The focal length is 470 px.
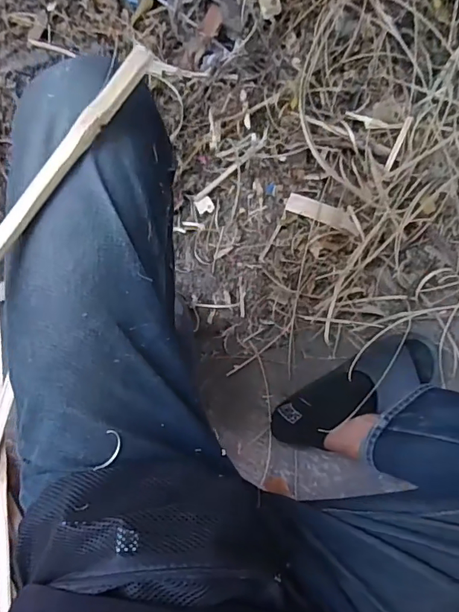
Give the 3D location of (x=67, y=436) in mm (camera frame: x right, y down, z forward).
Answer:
(-141, 113, 387)

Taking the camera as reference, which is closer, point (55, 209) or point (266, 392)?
point (55, 209)

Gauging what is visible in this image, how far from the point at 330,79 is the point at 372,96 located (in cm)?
7.4

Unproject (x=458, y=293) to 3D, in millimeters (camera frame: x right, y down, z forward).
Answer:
(378, -13, 834)

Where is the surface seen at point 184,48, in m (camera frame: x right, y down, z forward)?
(-0.077, -0.403, 0.819)

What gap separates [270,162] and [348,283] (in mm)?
239

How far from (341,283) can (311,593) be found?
0.523m

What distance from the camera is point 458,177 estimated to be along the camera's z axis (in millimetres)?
809

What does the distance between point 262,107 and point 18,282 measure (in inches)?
21.27

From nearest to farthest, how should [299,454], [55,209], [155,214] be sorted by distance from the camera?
[55,209], [155,214], [299,454]

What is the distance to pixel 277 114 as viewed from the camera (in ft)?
2.598

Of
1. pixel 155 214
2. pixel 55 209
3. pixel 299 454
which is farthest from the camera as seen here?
pixel 299 454

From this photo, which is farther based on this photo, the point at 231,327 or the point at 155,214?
the point at 231,327

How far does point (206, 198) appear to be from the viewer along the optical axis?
0.846m

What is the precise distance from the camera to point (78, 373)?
0.378 meters

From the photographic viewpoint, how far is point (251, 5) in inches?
31.44

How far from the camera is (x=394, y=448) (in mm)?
601

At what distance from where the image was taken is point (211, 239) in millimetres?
841

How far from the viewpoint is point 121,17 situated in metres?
0.827

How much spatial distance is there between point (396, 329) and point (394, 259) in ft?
0.377

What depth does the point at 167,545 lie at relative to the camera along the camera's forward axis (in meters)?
0.327

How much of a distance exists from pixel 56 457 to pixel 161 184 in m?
0.253

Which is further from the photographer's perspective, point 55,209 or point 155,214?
point 155,214
